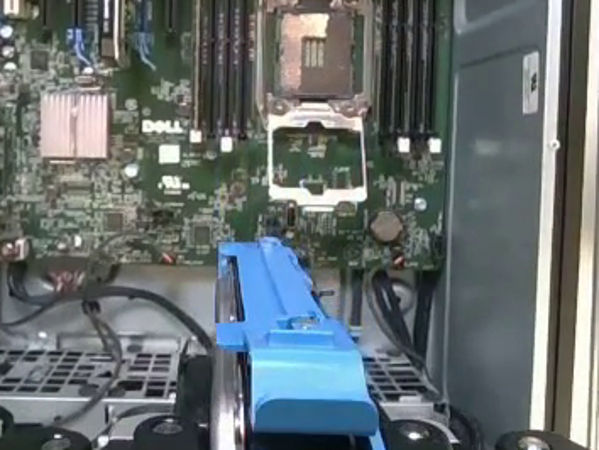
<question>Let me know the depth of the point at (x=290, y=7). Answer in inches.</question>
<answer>17.0in</answer>
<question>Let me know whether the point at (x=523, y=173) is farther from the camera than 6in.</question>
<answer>yes</answer>
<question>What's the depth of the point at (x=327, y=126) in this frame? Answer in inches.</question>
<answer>17.2in</answer>
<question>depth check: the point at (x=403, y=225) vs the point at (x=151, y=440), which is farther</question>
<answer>the point at (x=403, y=225)</answer>
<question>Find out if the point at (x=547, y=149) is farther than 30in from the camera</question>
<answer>no</answer>
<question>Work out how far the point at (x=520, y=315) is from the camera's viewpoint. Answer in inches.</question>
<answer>13.6in</answer>
